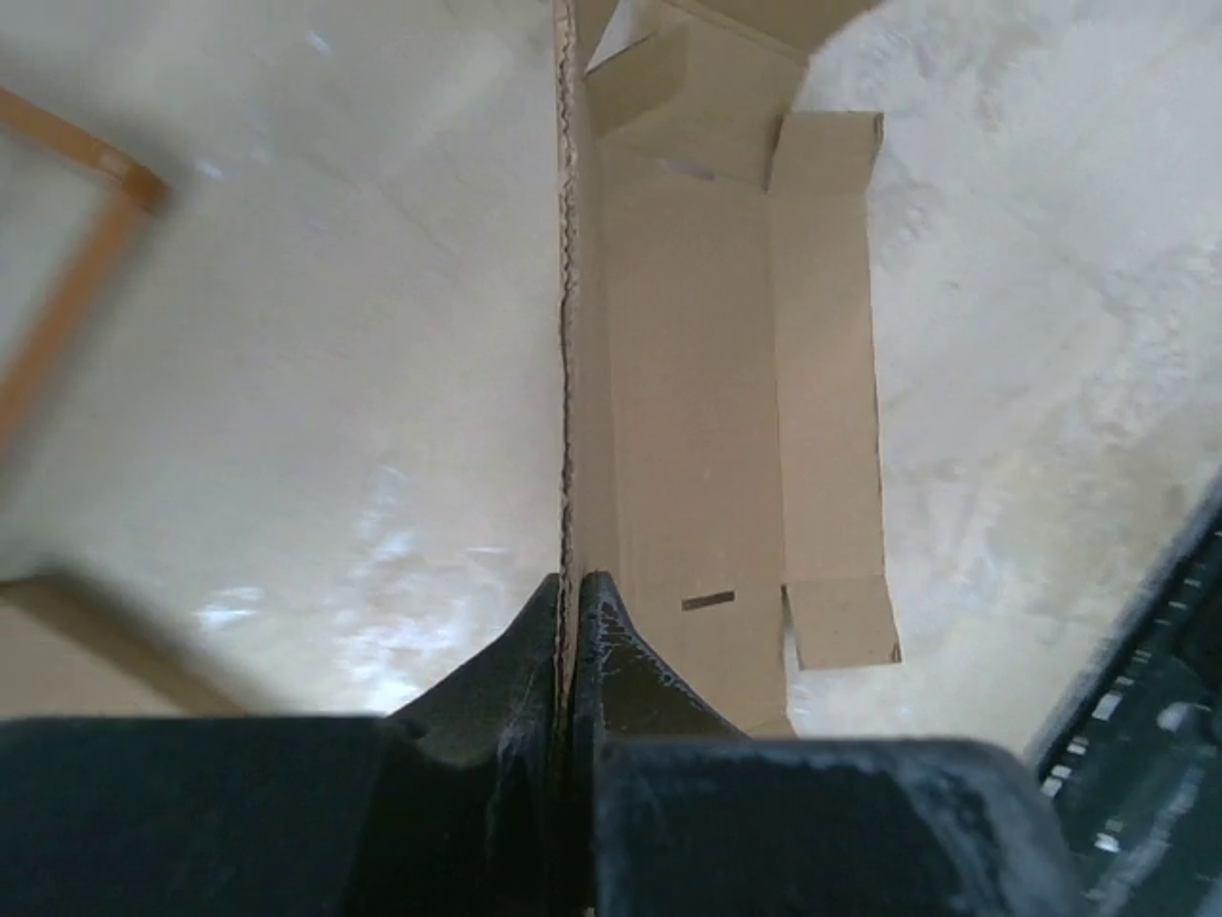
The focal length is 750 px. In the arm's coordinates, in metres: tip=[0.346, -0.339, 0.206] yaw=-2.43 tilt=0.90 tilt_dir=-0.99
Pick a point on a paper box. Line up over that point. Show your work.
Paper box: at (722, 411)
Spot straight below the gripper: (530, 546)
Gap right in the image: about 0.080 m
Gap up in the image: about 0.058 m
Image right, in the arm's axes = (cos(yaw), sin(yaw)) = (cos(-2.43), sin(-2.43)) = (-0.757, -0.653)
Image up, in the arm's axes = (-sin(yaw), cos(yaw)) = (0.653, -0.757)
Move = gap right * image right + gap up * image up = 0.080 * (-0.757, -0.653) + 0.058 * (0.653, -0.757) = (-0.023, -0.096) m
Goal = tip + move = (0.346, -0.339) + (-0.023, -0.096) = (0.323, -0.435) m
Distance to move = sqrt((-0.023)^2 + (-0.096)^2) = 0.099 m
Already lined up (within 0.02 m)? 0.099 >= 0.02, so no
